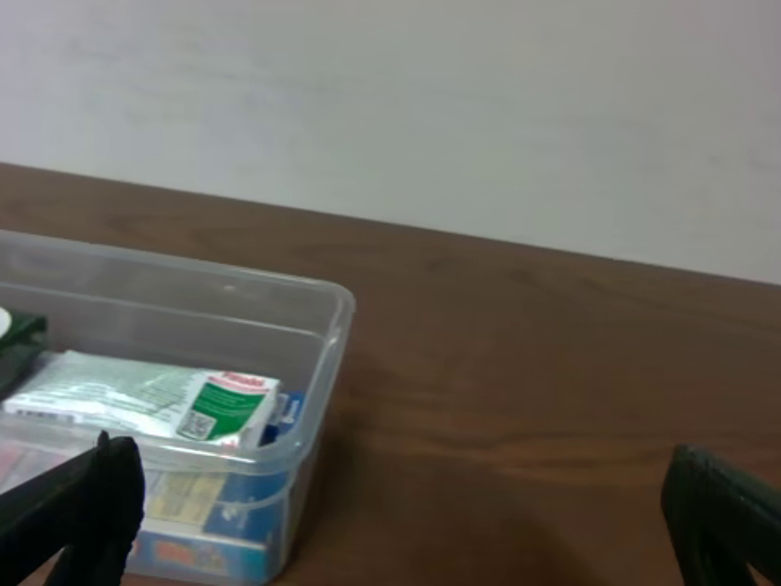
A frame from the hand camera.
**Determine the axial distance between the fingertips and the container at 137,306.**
That'd be 19.5 cm.

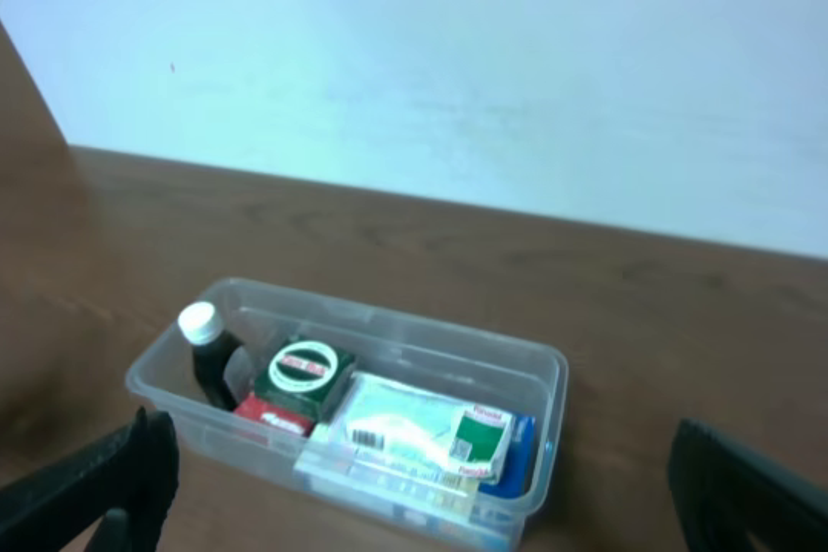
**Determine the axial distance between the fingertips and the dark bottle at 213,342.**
That'd be 26.9 cm.

